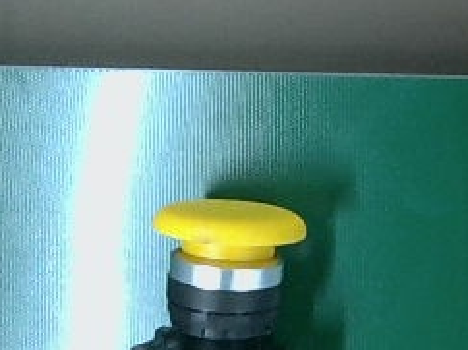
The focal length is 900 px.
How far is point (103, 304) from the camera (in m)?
0.26
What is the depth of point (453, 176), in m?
0.24
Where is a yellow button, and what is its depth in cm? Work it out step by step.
Position in the image: (215, 229)
Opposite edges: (159, 231), (304, 231)
Apparent size = 304 − 159 = 145 px
Real size ≈ 3.7 cm
Depth = focal length × real size ÷ apparent size = 900 × 3.7 ÷ 145 = 23.0 cm
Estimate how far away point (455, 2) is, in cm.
30.6
